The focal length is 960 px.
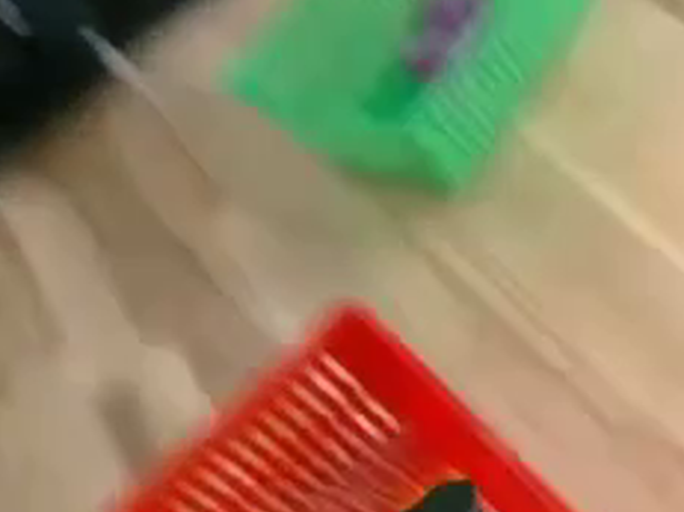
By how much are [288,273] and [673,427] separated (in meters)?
0.20

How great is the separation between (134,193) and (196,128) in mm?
47

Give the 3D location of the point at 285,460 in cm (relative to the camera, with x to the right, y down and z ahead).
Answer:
(-1.8, 7.2, 34.6)

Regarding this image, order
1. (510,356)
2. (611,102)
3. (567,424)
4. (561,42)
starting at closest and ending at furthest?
(567,424), (510,356), (611,102), (561,42)

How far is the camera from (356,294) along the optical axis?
418 millimetres

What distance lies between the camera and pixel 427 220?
0.42 metres

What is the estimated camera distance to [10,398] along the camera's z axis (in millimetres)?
486

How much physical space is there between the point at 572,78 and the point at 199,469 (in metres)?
0.24

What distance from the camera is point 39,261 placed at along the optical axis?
0.54 m

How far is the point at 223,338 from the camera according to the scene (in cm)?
44.1

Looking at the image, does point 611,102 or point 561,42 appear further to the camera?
point 561,42

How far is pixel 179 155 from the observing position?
0.54m

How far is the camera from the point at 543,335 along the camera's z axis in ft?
1.17

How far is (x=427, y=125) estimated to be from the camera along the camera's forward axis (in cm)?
38.6

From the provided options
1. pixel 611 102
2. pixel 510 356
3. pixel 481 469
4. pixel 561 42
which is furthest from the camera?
pixel 561 42

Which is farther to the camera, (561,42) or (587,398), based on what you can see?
(561,42)

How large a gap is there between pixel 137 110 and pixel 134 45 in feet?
0.19

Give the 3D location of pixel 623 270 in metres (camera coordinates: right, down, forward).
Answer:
(0.108, 0.005, 0.357)

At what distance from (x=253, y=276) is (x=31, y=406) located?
120mm

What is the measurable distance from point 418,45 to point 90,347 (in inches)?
8.21

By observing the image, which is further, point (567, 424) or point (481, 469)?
point (567, 424)

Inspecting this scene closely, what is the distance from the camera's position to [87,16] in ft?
2.02

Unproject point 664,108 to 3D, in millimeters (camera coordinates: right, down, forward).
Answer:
(136, -64, 395)
